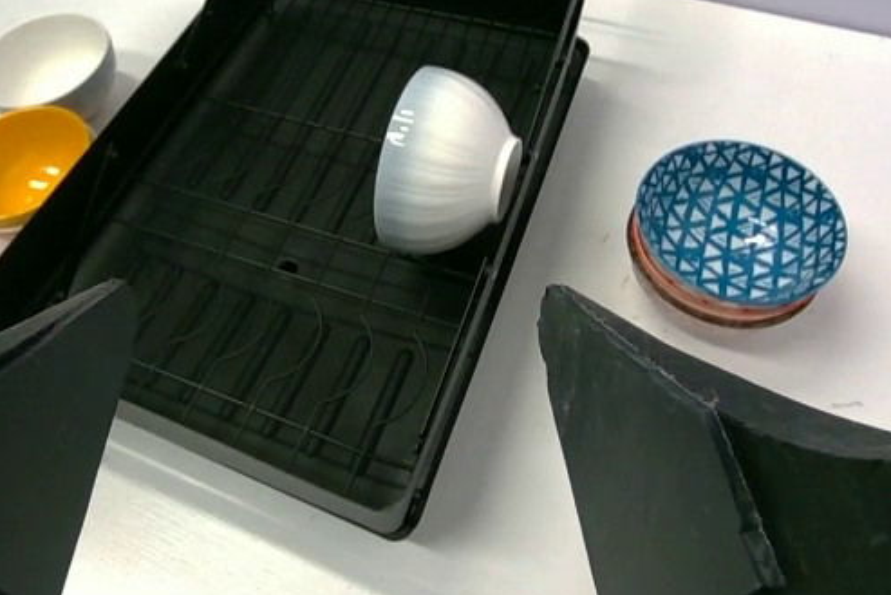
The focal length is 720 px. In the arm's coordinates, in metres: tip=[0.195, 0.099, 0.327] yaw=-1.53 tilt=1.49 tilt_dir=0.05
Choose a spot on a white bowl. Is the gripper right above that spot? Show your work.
White bowl: at (449, 154)
Going straight down, the gripper lands at: (415, 562)
Offset right in the picture ≈ 0.033 m
Offset up in the picture ≈ 0.188 m
Picture right, in the arm's axes = (cos(yaw), sin(yaw)) = (cos(-1.53), sin(-1.53)) = (0.041, -0.999)
Picture up, in the arm's axes = (-sin(yaw), cos(yaw)) = (0.999, 0.041)
Move = offset right * picture right + offset up * picture up = 0.033 * (0.041, -0.999) + 0.188 * (0.999, 0.041) = (0.189, -0.025) m
New position = tip + move = (0.195, 0.099) + (0.189, -0.025) = (0.384, 0.074) m
Length of the move = sqrt(0.189^2 + (-0.025)^2) = 0.191 m
Lined up (within 0.02 m)? 0.191 >= 0.02, so no
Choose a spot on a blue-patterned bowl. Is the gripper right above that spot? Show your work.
Blue-patterned bowl: at (738, 221)
Going straight down, the gripper lands at: (415, 562)
Offset right in the picture ≈ 0.224 m
Offset up in the picture ≈ 0.199 m
Picture right, in the arm's axes = (cos(yaw), sin(yaw)) = (cos(-1.53), sin(-1.53)) = (0.041, -0.999)
Picture up, in the arm's axes = (-sin(yaw), cos(yaw)) = (0.999, 0.041)
Move = offset right * picture right + offset up * picture up = 0.224 * (0.041, -0.999) + 0.199 * (0.999, 0.041) = (0.208, -0.216) m
New position = tip + move = (0.195, 0.099) + (0.208, -0.216) = (0.403, -0.117) m
Length of the move = sqrt(0.208^2 + (-0.216)^2) = 0.300 m
Lined up (within 0.02 m)? 0.300 >= 0.02, so no
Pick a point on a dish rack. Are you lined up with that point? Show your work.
Dish rack: at (304, 353)
Going straight down, the gripper lands at: (415, 562)
Offset right in the picture ≈ -0.068 m
Offset up in the picture ≈ 0.123 m
Picture right, in the arm's axes = (cos(yaw), sin(yaw)) = (cos(-1.53), sin(-1.53)) = (0.041, -0.999)
Picture up, in the arm's axes = (-sin(yaw), cos(yaw)) = (0.999, 0.041)
Move = offset right * picture right + offset up * picture up = -0.068 * (0.041, -0.999) + 0.123 * (0.999, 0.041) = (0.120, 0.073) m
New position = tip + move = (0.195, 0.099) + (0.120, 0.073) = (0.315, 0.172) m
Length of the move = sqrt(0.120^2 + 0.073^2) = 0.140 m
Lined up (within 0.02 m)? 0.140 >= 0.02, so no
